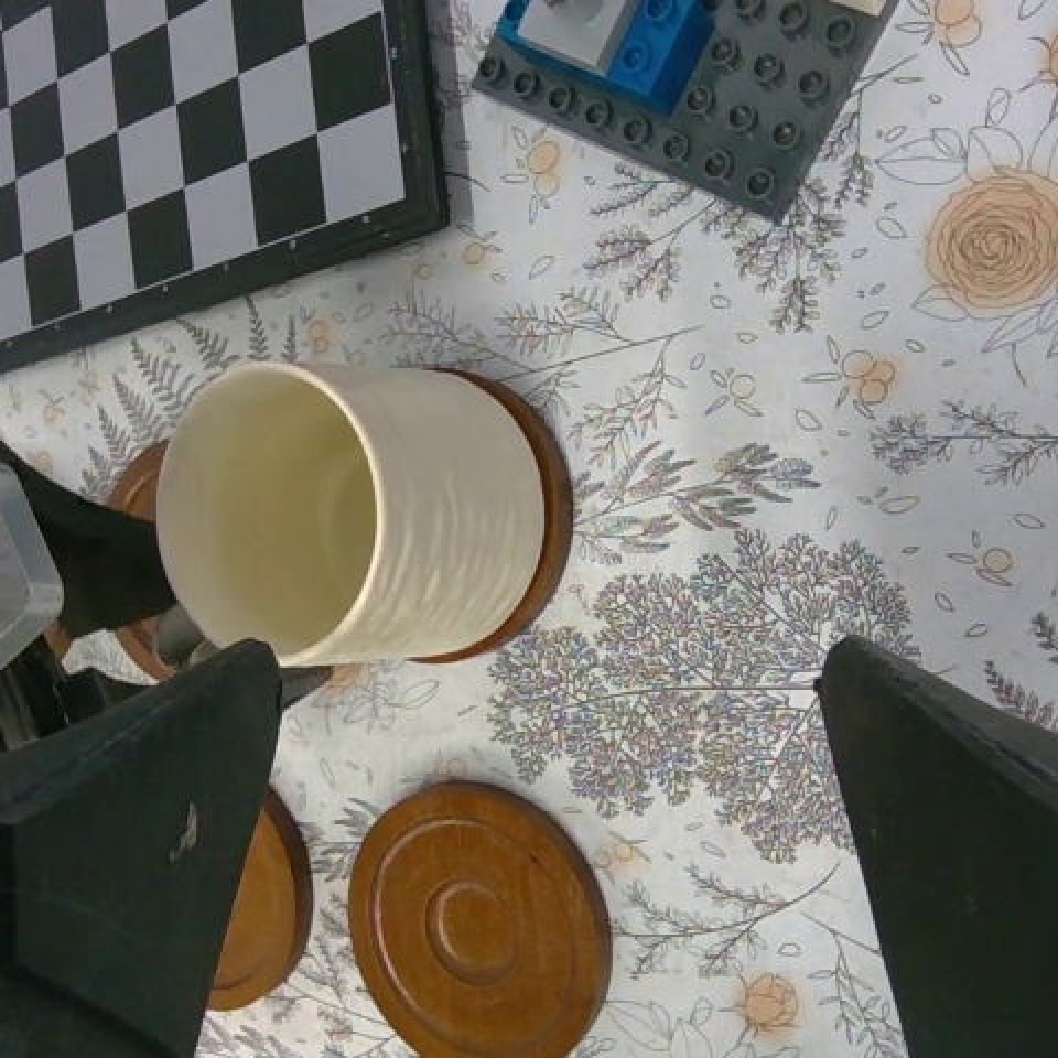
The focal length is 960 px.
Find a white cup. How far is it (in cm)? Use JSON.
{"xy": [336, 534], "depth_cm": 35.8}
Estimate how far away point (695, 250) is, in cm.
31.7
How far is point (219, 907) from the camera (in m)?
0.123
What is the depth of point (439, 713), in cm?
36.7
